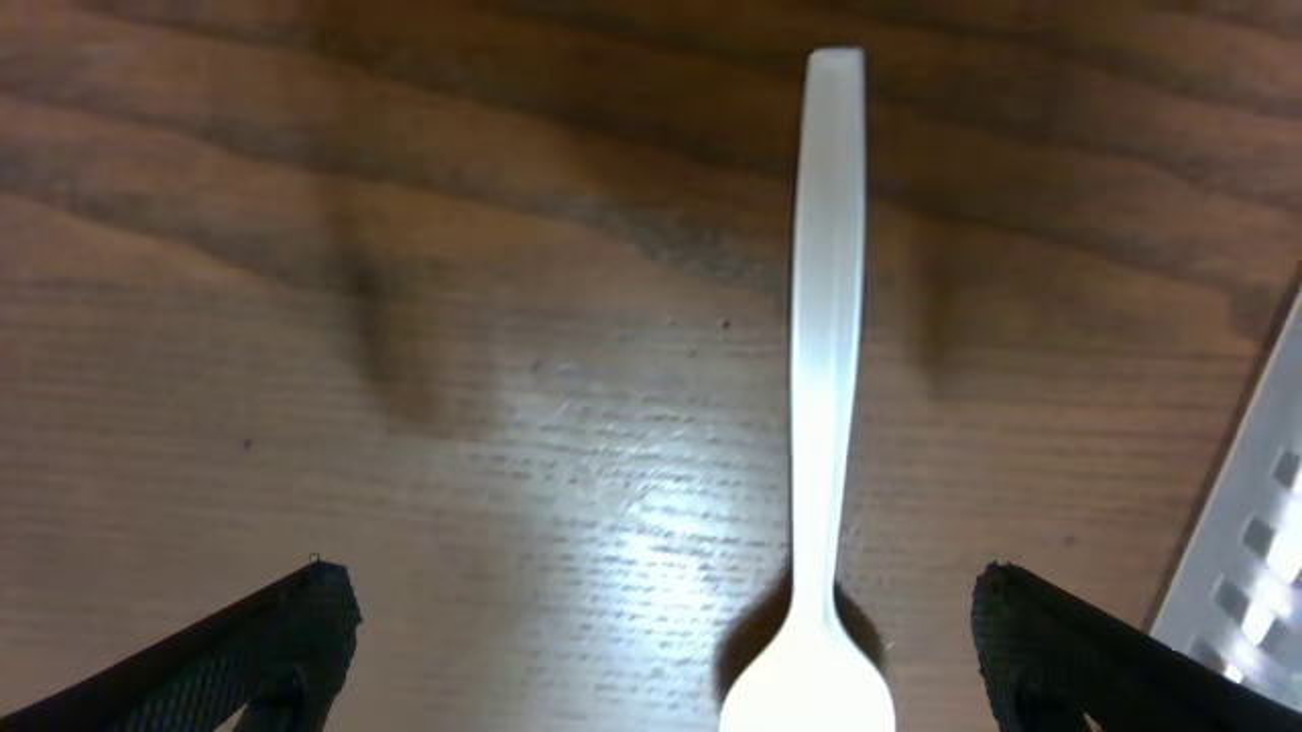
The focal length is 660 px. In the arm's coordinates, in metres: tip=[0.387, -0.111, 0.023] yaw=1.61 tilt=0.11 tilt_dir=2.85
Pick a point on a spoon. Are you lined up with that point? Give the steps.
Spoon: pixel (824, 387)
Where the gripper would land: (644, 482)
Offset right in the image ≈ 0.032 m
Offset up in the image ≈ 0.021 m
Image right, in the arm's axes = (cos(yaw), sin(yaw)) = (cos(1.61), sin(1.61)) = (-0.039, 0.999)
Image up, in the arm's axes = (-sin(yaw), cos(yaw)) = (-0.999, -0.039)
Move = offset right × image right + offset up × image up = 0.032 × (-0.039, 0.999) + 0.021 × (-0.999, -0.039) = (-0.022, 0.031) m
Target = tip + move = (0.387, -0.111) + (-0.022, 0.031) = (0.365, -0.080) m
Distance to move = √((-0.022)² + 0.031²) = 0.038 m
Lined up (within 0.02 m)? 0.038 ≥ 0.02, so no
